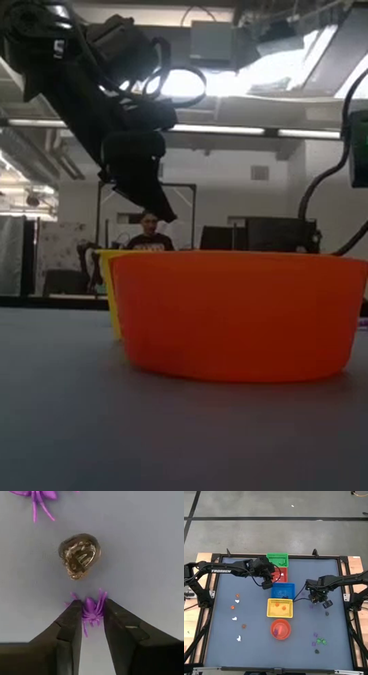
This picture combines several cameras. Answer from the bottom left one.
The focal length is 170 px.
For this image, determine the depth of the purple spider seen at (x=91, y=603). A rough figure will do.
Approx. 4 in.

Is the dark skull trinket seen at (x=80, y=554) less than 0.86 in away from the gripper tips or not? (yes/no)
No.

